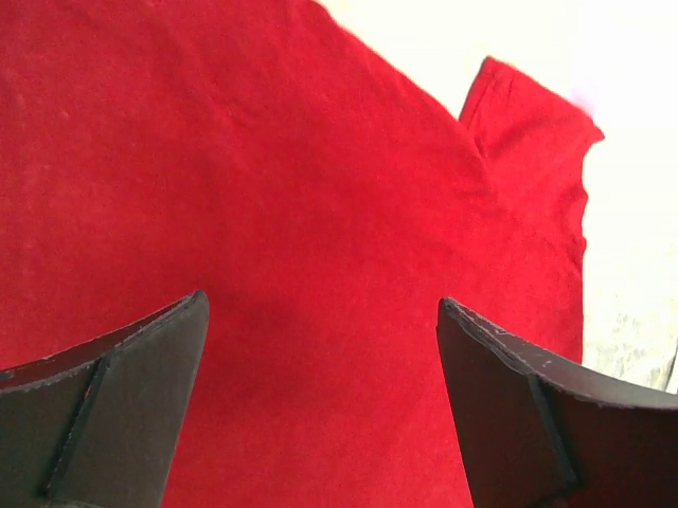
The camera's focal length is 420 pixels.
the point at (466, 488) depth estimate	0.41m
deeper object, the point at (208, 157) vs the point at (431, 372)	the point at (431, 372)
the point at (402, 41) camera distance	0.36m
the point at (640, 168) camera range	0.54m
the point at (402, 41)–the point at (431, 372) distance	0.30m
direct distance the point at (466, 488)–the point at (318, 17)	0.45m
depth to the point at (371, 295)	0.35m
